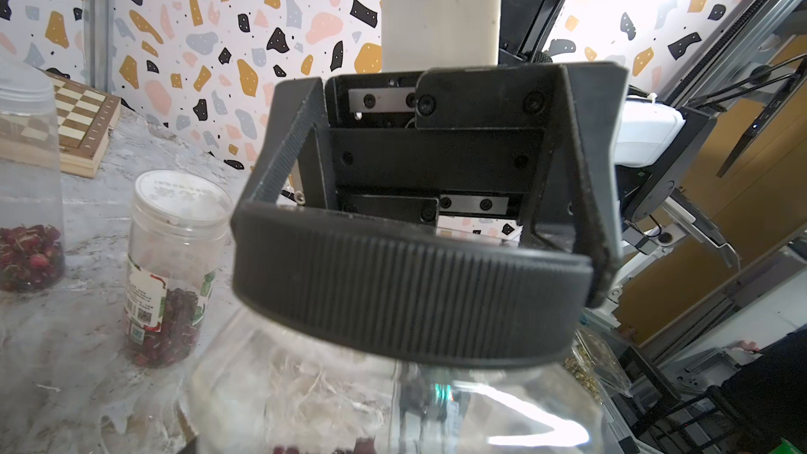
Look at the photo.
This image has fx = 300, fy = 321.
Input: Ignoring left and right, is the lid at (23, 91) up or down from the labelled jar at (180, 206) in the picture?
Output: up
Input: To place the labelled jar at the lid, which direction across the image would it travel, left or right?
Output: left
